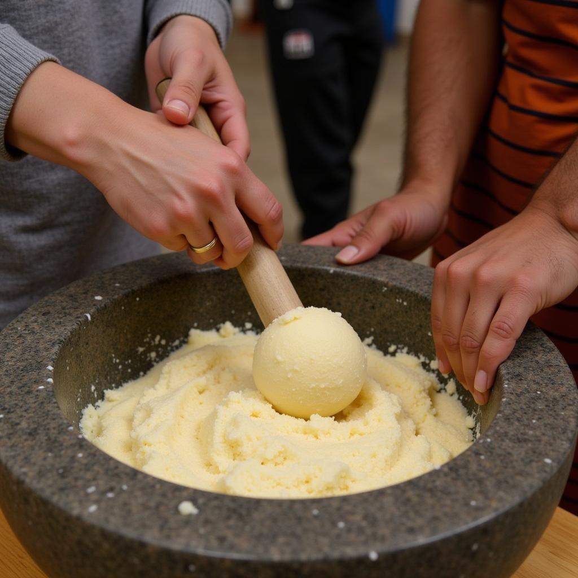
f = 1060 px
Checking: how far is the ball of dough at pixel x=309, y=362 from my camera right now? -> Approx. 30.8 inches.
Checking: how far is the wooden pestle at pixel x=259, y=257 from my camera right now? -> Approx. 33.2 inches.
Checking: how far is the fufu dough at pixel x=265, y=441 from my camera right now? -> Approx. 28.7 inches.
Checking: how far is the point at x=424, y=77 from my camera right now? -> Approx. 42.8 inches.
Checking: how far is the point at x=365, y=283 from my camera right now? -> Approx. 35.2 inches.
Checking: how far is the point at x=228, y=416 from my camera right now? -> Approx. 30.2 inches.
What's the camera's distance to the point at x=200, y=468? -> Approx. 29.1 inches.
